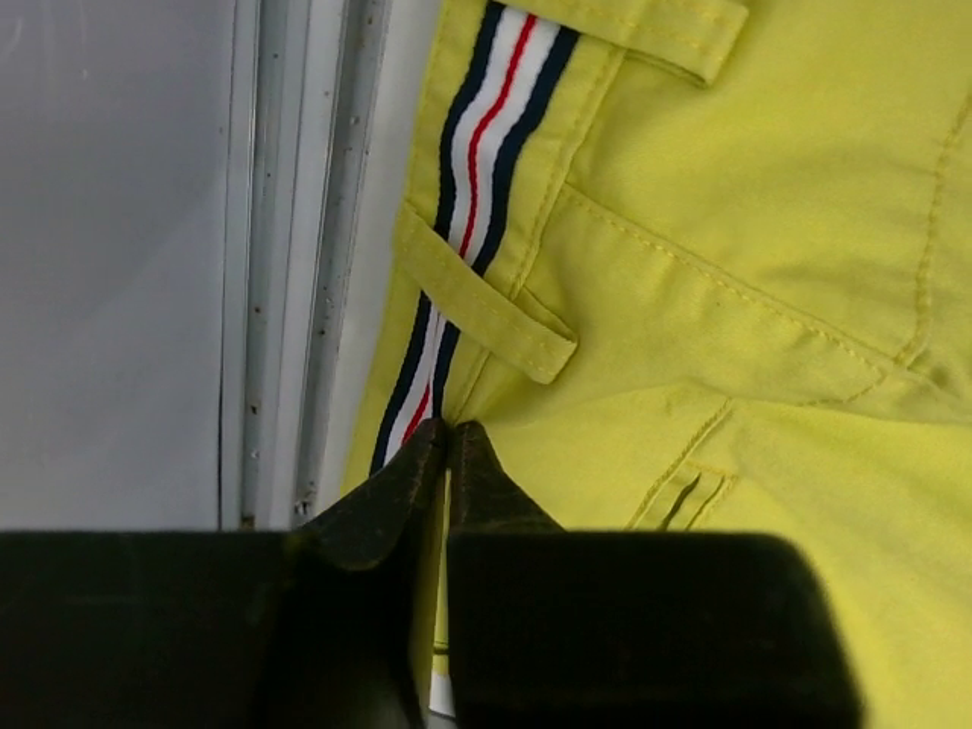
Where does the trousers located at 731,304 sit, left or right, with respect to the gripper? Right for the trousers located at 731,304.
Does the TCP fall short of the trousers located at 731,304 after 0.9 inches along its heading? Answer yes or no. no
